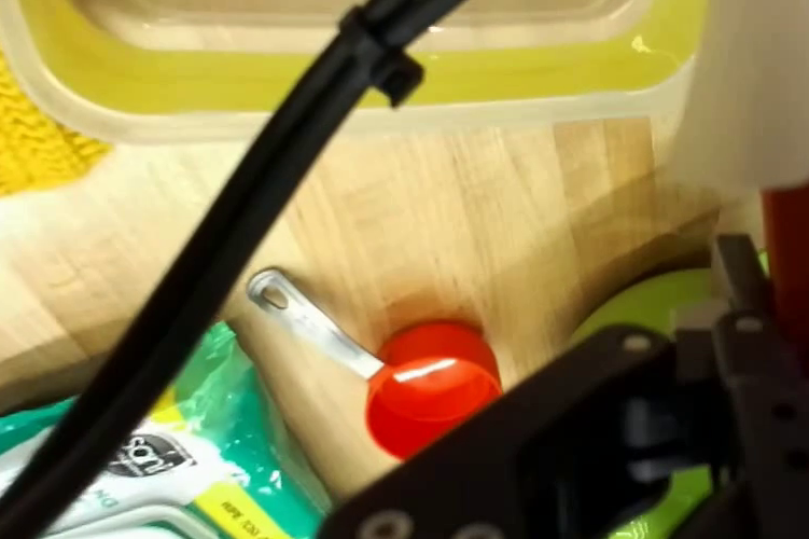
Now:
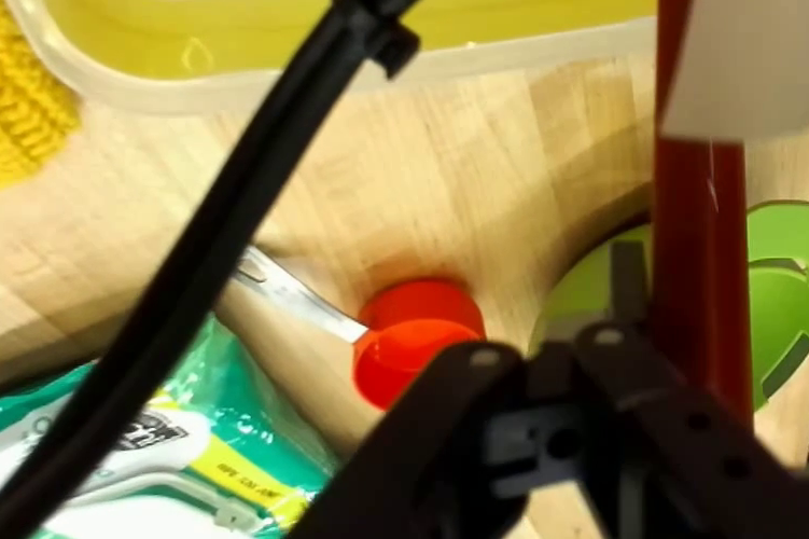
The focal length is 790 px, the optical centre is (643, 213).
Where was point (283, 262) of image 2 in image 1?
[306, 291]
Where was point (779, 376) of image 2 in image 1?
hidden
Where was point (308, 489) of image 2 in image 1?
out of view
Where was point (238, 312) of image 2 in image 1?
[257, 341]
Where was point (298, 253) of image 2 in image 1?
[321, 284]
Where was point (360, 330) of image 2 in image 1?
[378, 366]
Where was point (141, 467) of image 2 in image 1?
[144, 498]
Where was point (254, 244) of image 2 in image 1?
[277, 265]
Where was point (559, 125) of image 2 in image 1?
[580, 167]
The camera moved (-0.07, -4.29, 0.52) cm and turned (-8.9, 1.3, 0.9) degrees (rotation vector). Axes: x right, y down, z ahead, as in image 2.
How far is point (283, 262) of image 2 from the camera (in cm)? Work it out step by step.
Same point in image 1: (306, 291)
Lens distortion: small
Corrected for the turn = (306, 291) rotated by (8.9, -1.3, -0.9) degrees = (286, 174)
Shift in y = 174 - 262 = -88 px
Pixels from centre = 174 - 213 = -39 px
Depth = (focal length * move down - pixels from centre * move ahead) / shift = (790 * (-4.29) - (-39) * 0.52) / (-88) = (-3389.1 - (-20.28)) / (-88) = -3368.82 / (-88) = 38.3 cm
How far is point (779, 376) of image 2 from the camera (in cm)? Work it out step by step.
Same point in image 1: hidden, so can't triangulate
Depth ≈ 52.6 cm
